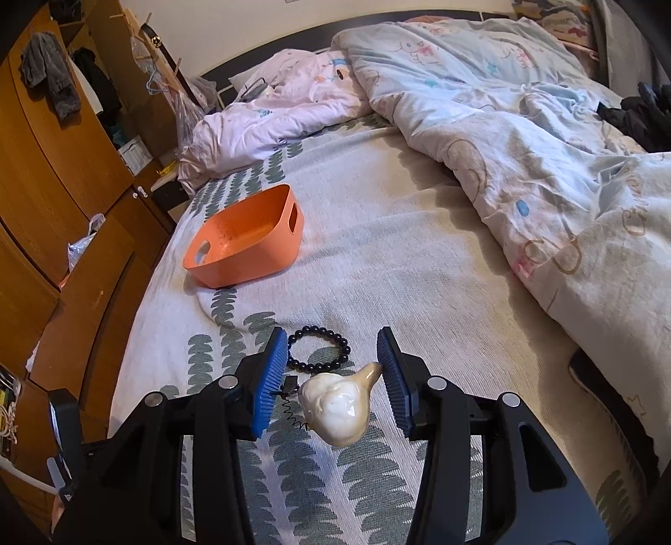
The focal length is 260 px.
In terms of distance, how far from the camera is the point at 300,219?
1.306 ft

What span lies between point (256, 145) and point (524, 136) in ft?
2.189

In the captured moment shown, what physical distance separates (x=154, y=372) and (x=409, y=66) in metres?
1.025

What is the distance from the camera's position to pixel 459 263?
0.891ft

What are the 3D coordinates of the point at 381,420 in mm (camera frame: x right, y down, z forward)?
(42, 126, 188)

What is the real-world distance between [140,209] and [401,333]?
1617 mm

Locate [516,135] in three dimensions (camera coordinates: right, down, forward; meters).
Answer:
(0.255, -0.184, 0.255)

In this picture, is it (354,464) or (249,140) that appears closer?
(354,464)

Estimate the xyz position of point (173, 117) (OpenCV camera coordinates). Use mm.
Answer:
(-978, -938, 1186)

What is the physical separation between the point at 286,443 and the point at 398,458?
0.341 ft

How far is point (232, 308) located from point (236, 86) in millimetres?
1251

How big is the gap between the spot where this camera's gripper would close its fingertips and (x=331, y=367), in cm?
13.2

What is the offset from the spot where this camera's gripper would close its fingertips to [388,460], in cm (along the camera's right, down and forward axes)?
(4.5, 11.8, 3.5)

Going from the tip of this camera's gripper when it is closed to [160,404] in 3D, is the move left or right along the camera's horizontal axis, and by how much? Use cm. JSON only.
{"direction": "left", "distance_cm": 5.5}

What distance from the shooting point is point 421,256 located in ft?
0.956

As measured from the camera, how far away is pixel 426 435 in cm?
6.3

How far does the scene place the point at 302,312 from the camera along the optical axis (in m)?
0.289

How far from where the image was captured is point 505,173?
0.257 m

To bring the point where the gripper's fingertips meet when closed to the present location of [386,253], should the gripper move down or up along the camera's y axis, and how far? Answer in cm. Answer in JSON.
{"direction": "up", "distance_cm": 5.6}

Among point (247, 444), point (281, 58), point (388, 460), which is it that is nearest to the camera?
point (388, 460)

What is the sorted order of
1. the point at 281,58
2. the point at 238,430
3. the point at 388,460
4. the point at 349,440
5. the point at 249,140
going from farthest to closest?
the point at 281,58, the point at 249,140, the point at 388,460, the point at 349,440, the point at 238,430

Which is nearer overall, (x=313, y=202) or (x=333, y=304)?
(x=333, y=304)

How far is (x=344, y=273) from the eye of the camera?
0.322m

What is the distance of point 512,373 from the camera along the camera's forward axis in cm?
18.1

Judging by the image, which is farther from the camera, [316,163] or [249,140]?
[249,140]

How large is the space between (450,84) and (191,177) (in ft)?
3.051

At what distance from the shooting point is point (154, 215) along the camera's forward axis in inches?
52.85
